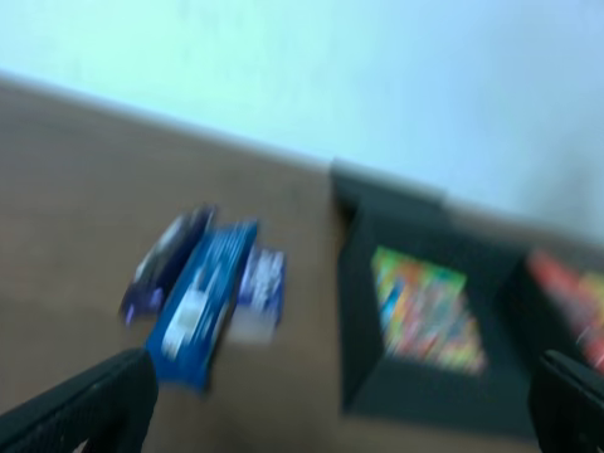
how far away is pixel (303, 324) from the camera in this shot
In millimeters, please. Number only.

356

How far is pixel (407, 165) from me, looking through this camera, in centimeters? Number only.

63.4

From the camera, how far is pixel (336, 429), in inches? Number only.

11.3

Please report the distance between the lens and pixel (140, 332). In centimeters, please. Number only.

31.0

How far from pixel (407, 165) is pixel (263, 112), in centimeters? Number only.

23.4

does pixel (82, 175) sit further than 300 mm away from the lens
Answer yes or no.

yes

